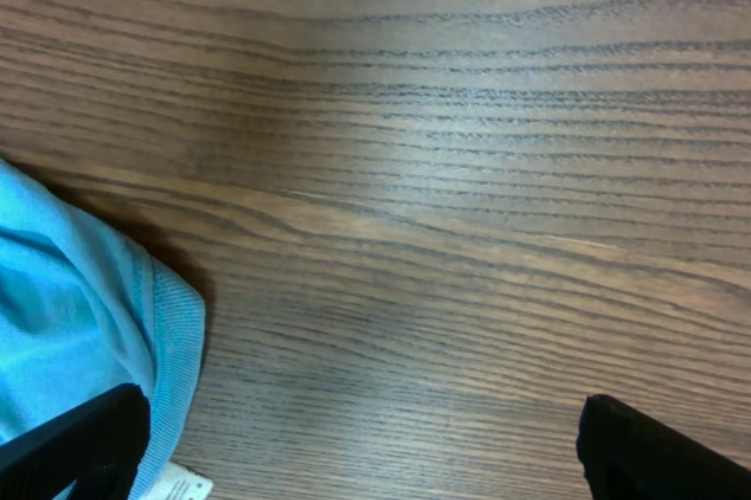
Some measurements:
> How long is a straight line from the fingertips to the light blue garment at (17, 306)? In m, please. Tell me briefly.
Roughly 0.146m.
